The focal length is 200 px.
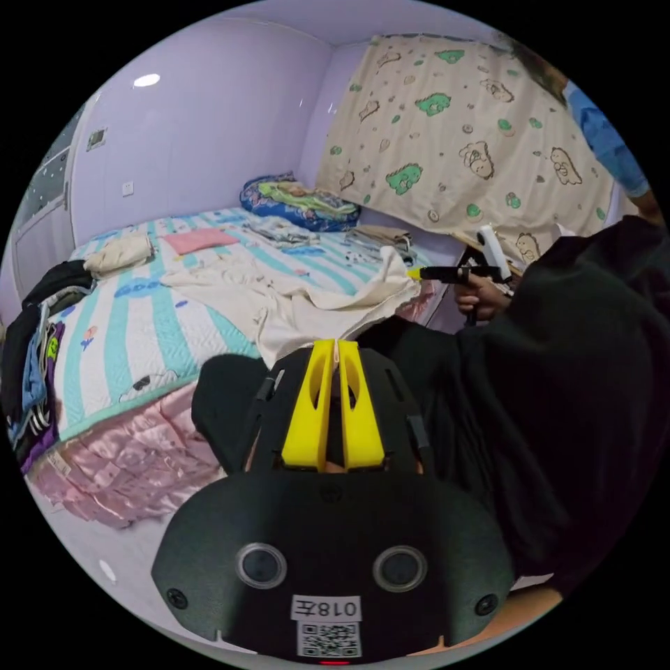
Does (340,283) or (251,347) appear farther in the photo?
(340,283)

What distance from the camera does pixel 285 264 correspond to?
1095 millimetres

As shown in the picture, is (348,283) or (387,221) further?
(387,221)

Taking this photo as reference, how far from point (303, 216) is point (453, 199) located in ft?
4.719

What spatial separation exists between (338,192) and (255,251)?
167.4 cm

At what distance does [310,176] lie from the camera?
2233mm

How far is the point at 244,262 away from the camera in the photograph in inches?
39.29

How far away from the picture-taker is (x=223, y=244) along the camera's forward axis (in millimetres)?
1158

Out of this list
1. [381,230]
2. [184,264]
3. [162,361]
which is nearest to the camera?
[162,361]

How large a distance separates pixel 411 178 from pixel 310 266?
1484mm

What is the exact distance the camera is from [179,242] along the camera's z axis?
104.6 cm

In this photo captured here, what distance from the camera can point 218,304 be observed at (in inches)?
25.97

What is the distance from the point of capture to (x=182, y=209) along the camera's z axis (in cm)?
164.4

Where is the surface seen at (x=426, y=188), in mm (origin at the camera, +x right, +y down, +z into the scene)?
(853, -1471, 1425)

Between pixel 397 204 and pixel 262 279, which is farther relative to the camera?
pixel 397 204

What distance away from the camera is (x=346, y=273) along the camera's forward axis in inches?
45.62

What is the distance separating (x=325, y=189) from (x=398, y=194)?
3.584 feet

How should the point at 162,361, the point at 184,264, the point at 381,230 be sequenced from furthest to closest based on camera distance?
the point at 381,230, the point at 184,264, the point at 162,361

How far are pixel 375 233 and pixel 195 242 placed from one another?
4.971ft

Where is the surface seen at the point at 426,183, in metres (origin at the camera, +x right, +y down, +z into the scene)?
(0.852, -1.515, 1.398)

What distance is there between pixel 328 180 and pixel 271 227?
142.7 centimetres

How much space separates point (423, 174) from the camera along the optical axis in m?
1.368

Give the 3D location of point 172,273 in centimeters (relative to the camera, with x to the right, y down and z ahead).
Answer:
(-85.7, -35.2, 75.9)
